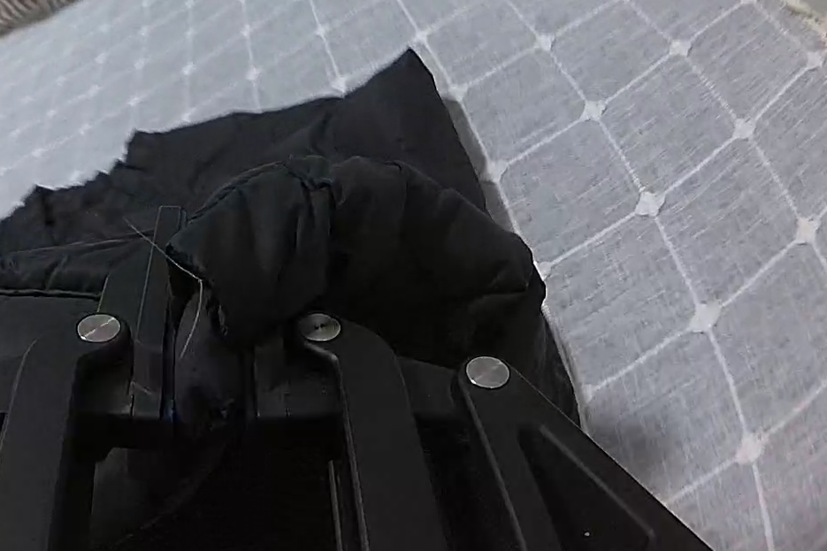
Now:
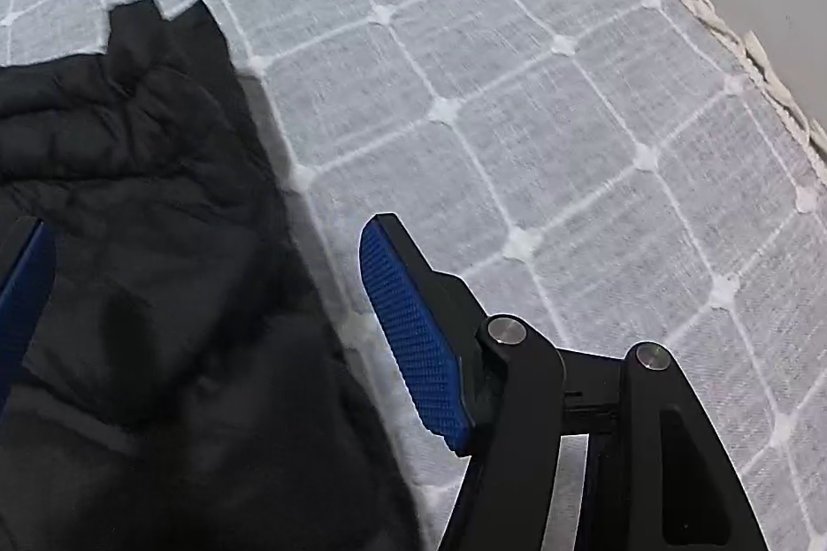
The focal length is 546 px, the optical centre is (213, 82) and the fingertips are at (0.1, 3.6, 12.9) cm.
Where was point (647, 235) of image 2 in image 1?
[745, 190]
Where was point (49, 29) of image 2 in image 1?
[289, 79]
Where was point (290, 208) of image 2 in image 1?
[487, 193]
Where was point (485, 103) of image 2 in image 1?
[621, 102]
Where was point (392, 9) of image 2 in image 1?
[551, 37]
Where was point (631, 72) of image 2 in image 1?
[732, 63]
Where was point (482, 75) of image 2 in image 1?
[619, 80]
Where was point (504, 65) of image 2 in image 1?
[635, 71]
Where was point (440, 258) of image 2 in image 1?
[594, 218]
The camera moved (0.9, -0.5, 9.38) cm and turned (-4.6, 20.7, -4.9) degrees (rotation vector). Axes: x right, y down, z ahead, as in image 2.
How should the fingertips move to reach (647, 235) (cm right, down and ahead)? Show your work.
Match in image 1: (745, 190)
Lens distortion: too large to triangulate
Depth by eye ≈ 15.7 cm
Right of the camera ≈ 16.9 cm
Down from the camera ≈ 6.0 cm
From the fingertips = (right, down, depth) - fingertips = (16.9, 6.0, 15.7) - (0.1, 3.6, 12.9) = (16.8, 2.4, 2.8) cm
Between the fingers? no
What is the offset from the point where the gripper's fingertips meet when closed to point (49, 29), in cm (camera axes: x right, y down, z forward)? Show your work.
Match in image 1: (289, 79)
Lens distortion: too large to triangulate
Depth by eye ≈ 34.8 cm
Right of the camera ≈ -10.8 cm
Down from the camera ≈ -3.5 cm
From the fingertips = (right, down, depth) - fingertips = (-10.8, -3.5, 34.8) - (0.1, 3.6, 12.9) = (-10.9, -7.1, 21.9) cm
Between the fingers? no
